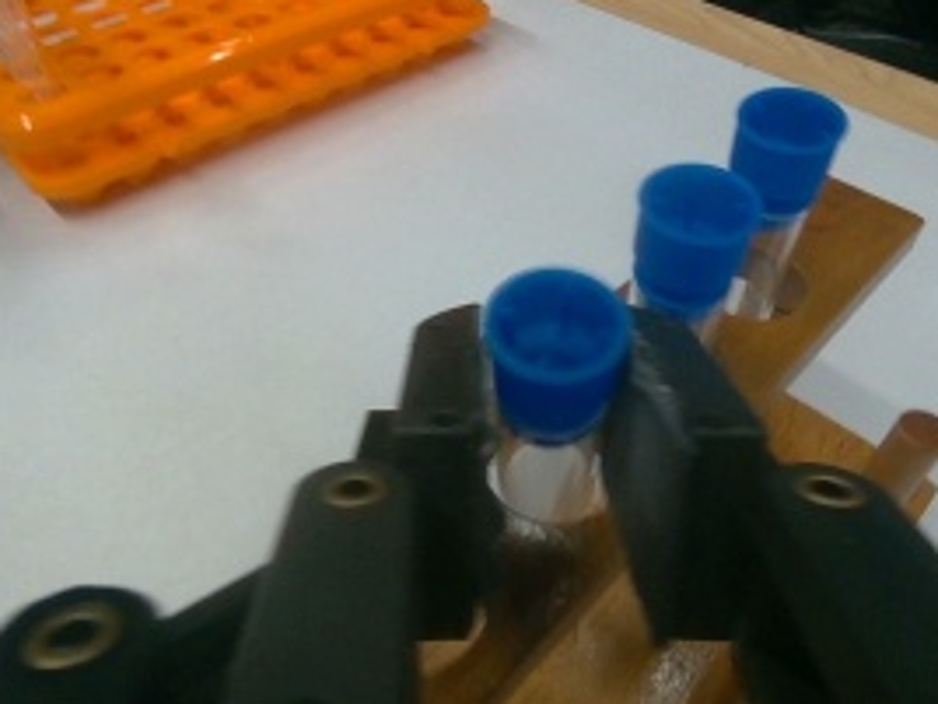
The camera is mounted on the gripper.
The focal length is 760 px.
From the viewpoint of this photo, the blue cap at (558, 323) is 3.4 inches away.
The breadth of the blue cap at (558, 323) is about 0.6 inches.
